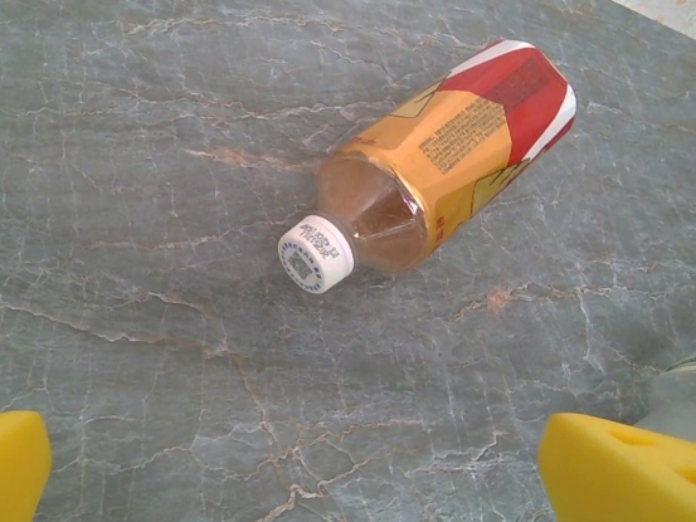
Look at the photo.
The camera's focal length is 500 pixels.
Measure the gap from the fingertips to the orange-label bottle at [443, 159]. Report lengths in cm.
16
